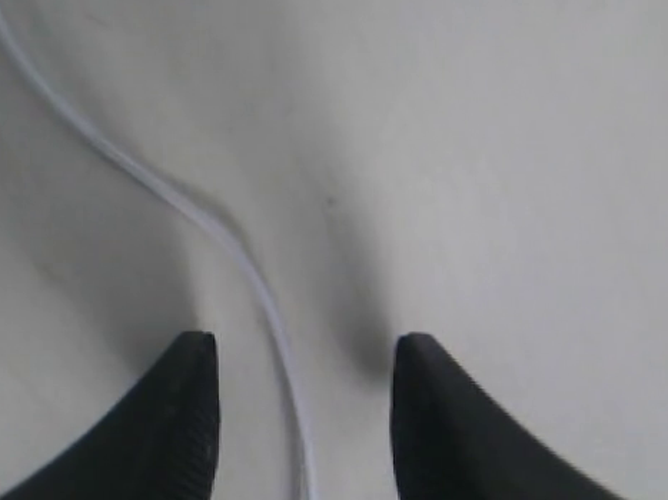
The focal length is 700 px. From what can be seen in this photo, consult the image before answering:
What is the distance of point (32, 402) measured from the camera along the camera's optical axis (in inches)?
4.80

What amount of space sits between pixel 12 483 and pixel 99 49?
7.6 cm

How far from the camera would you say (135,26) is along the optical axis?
0.122 m

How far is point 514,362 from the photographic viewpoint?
0.451 ft

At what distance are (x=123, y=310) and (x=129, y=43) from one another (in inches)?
1.87

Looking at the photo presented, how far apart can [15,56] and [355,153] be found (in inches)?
2.47

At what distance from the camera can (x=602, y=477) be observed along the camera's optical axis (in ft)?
0.465

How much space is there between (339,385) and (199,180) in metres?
0.045

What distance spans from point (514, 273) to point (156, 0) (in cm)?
8.4

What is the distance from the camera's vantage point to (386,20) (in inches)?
5.14

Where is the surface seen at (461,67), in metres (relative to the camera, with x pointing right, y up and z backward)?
(0.024, 0.035, -0.134)

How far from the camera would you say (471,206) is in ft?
0.443

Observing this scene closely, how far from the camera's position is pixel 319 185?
0.129 meters

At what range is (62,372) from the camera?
0.402 ft

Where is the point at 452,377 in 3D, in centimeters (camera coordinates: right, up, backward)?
(1.7, -1.8, -10.2)

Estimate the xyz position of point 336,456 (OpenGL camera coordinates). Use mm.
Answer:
(0, -37, -132)

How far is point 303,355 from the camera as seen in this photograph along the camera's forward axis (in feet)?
0.427
